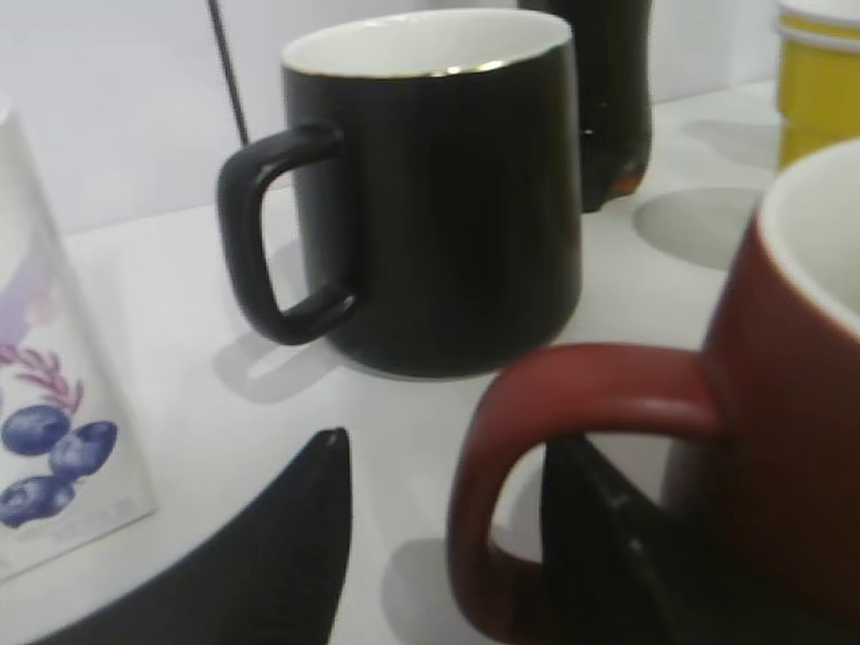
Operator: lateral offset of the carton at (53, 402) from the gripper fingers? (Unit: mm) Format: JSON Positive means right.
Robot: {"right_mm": -78}
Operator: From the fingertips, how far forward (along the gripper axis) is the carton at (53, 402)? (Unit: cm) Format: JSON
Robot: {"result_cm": 1.7}
